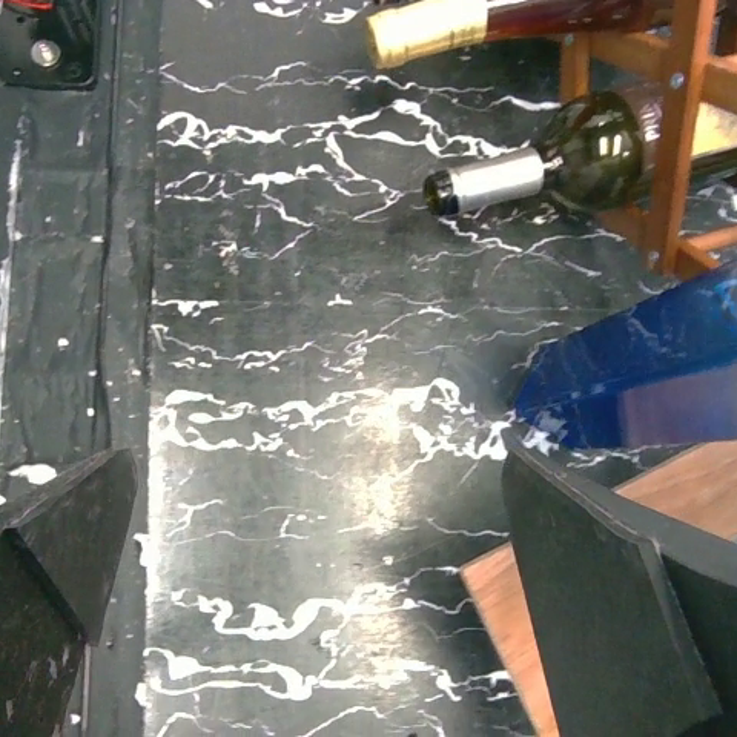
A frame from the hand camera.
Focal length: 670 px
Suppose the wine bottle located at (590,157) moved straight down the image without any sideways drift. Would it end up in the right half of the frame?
Yes.
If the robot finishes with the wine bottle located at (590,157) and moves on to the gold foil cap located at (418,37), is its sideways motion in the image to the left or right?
Left.
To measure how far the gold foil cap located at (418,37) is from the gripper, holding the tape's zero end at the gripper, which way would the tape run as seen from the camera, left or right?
Right.
